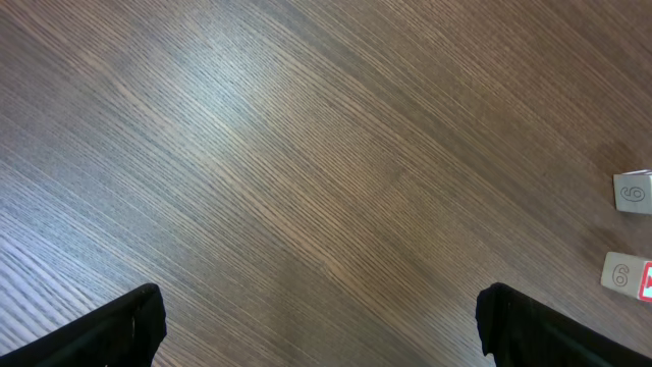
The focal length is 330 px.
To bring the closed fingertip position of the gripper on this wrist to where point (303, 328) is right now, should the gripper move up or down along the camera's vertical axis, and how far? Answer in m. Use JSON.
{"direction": "down", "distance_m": 0.075}

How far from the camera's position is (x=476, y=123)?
0.848ft

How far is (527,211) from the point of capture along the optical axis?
0.867ft

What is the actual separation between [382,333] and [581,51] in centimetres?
27.7

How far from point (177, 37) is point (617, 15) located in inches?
13.66

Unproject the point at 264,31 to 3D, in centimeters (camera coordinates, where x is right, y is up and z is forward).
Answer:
(-4.6, 11.2, 24.1)

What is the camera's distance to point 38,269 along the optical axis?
0.754 feet

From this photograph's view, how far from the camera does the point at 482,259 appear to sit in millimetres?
262

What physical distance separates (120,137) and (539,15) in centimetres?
33.3

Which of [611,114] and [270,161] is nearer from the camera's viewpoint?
[270,161]

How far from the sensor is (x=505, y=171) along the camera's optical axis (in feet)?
0.859

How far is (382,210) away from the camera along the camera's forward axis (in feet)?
0.829

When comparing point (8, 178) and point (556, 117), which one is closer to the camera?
point (8, 178)

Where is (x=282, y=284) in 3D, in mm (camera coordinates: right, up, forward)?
(-34, -75, 247)

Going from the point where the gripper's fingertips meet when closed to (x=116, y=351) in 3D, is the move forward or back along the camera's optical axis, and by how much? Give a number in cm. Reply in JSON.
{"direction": "back", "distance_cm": 2.0}

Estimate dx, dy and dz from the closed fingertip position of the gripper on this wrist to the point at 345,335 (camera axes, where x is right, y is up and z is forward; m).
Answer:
(0.015, -0.082, 0.158)

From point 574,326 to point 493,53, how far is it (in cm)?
24.6

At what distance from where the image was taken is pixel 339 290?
0.824 feet

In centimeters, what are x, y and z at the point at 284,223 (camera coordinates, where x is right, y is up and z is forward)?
(-3.2, -2.9, 24.6)

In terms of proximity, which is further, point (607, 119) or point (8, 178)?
point (607, 119)

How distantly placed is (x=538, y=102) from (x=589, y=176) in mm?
75

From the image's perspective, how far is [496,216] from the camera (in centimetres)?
26.2

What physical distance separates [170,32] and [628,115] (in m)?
0.366

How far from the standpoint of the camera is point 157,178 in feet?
0.774

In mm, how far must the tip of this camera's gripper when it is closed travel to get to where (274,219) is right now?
155
